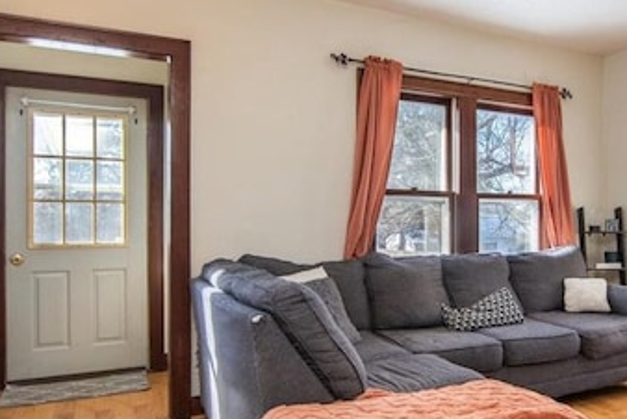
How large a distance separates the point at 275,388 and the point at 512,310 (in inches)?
80.1

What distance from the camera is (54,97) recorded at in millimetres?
4521

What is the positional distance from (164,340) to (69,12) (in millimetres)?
2435

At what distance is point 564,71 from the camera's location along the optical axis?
4.59m

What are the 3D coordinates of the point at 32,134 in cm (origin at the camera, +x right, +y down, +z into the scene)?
(-192, -52, 447)

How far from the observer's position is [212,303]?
8.60 feet

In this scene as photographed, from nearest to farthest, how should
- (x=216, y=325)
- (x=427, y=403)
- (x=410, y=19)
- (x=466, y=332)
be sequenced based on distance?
(x=427, y=403) < (x=216, y=325) < (x=466, y=332) < (x=410, y=19)

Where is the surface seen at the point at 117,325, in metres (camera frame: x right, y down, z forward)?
(-1.44, 0.89, 4.66)

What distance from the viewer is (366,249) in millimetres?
3784

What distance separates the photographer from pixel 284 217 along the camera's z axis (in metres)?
3.67

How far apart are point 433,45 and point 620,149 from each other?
1.92 metres

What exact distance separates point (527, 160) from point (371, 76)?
161 centimetres

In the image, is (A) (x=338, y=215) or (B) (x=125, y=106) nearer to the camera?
(A) (x=338, y=215)

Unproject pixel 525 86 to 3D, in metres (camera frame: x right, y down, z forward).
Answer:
(1.72, -1.00, 4.39)

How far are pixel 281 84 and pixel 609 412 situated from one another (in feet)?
9.28

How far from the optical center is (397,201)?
13.4 feet

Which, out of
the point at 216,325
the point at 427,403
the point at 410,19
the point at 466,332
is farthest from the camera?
the point at 410,19

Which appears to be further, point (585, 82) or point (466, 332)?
point (585, 82)

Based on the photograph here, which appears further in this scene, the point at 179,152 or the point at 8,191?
the point at 8,191

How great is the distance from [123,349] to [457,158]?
9.62ft

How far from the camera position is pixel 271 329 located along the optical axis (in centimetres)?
198

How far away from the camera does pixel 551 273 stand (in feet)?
12.8

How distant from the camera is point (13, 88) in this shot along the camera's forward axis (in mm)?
4405
